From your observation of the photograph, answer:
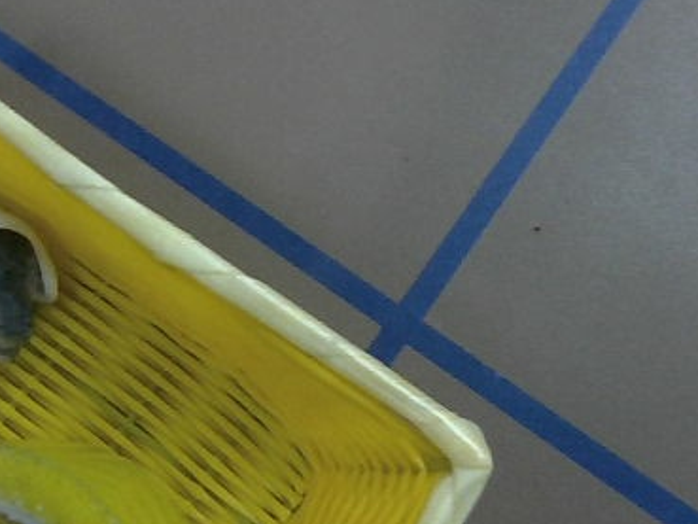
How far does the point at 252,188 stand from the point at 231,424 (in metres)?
0.086

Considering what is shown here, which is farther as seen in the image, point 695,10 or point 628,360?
point 695,10

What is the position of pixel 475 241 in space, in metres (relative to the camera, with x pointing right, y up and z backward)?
(0.046, 0.008, -0.317)

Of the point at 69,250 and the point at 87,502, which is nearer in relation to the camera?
the point at 87,502

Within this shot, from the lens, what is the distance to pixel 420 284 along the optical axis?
1.033 feet

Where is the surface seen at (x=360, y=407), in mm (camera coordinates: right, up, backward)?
(3, -40, -245)

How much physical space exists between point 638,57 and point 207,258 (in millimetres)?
190

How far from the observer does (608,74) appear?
328mm

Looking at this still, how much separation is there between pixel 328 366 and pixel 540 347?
101 millimetres

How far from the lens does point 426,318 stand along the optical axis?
0.313 meters

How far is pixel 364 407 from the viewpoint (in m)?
0.244

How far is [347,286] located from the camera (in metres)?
0.315

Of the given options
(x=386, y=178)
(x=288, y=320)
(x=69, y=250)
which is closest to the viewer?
(x=288, y=320)

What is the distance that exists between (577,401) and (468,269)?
60mm

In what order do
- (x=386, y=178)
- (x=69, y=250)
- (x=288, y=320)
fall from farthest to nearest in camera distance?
(x=386, y=178)
(x=69, y=250)
(x=288, y=320)

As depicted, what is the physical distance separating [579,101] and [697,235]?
6.6 centimetres

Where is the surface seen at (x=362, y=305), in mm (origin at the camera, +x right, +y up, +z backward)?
(5, -15, -313)

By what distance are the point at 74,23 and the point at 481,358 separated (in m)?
0.200

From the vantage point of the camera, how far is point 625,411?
30.6cm

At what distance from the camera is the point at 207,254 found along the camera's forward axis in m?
0.245

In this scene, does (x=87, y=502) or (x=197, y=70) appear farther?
(x=197, y=70)

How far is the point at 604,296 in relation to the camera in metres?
0.313

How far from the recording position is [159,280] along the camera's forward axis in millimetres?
265
